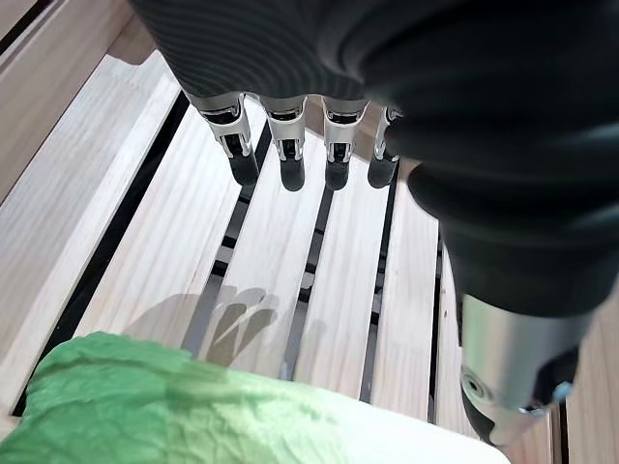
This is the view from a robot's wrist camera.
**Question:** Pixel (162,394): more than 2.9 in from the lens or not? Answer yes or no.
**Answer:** yes

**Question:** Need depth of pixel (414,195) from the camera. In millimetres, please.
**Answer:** 63 mm

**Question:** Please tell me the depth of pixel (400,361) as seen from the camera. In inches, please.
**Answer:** 11.5 in

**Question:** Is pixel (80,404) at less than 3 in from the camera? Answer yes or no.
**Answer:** no

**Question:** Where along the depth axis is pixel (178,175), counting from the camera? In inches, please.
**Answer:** 9.6 in

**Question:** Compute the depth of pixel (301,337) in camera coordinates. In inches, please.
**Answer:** 10.0 in

